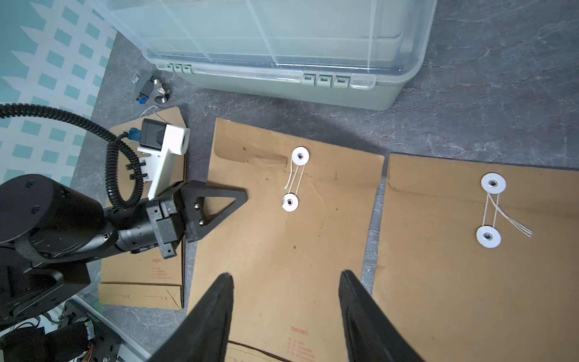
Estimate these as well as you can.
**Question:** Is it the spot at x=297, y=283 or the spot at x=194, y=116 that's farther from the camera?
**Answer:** The spot at x=194, y=116.

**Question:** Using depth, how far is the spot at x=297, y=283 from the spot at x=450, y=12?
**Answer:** 44.3 centimetres.

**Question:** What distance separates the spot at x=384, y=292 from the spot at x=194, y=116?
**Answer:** 46.6 centimetres.

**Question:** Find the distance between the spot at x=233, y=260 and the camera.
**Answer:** 29.4 centimetres.

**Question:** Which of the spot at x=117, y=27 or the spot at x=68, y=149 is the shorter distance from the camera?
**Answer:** The spot at x=117, y=27.

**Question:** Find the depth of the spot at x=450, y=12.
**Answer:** 30.9 centimetres.

